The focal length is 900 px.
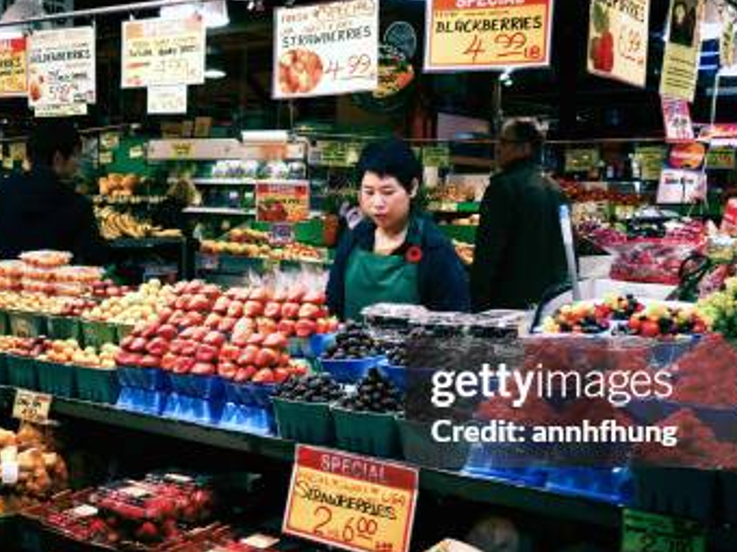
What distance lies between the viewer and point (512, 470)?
8.07 feet

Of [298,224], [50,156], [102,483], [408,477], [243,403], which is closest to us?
[408,477]

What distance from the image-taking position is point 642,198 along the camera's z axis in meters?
15.0

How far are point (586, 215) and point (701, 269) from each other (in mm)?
9339

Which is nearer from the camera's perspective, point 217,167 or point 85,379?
point 85,379

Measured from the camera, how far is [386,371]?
272 cm

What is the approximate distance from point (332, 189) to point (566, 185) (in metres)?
4.19

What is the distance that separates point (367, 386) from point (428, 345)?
0.25 m

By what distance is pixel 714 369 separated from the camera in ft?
7.68

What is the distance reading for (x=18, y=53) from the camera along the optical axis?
614 centimetres

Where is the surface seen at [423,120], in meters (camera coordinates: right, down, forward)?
(0.81, -2.31, 13.35)

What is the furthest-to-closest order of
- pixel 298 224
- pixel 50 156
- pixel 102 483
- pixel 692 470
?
pixel 298 224 → pixel 50 156 → pixel 102 483 → pixel 692 470

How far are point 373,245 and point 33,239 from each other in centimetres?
240

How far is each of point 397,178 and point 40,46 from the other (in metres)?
3.34

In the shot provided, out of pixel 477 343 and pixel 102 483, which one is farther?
pixel 102 483

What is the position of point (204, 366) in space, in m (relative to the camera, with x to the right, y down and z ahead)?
(-0.56, 0.31, 3.06)

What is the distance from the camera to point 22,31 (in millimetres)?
6749

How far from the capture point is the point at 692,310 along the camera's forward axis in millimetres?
2907

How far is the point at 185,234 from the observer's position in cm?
1288

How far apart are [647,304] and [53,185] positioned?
3.77 metres

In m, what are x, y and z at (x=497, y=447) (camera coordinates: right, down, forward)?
(0.34, 0.46, 2.44)

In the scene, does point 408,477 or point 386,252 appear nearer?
point 408,477

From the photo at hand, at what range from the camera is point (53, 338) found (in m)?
3.83
